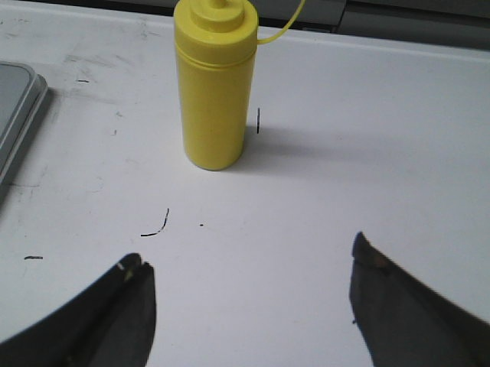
Horizontal and vertical move so the jaws point at the yellow seasoning bottle? left: 2.3 cm, then up: 7.0 cm
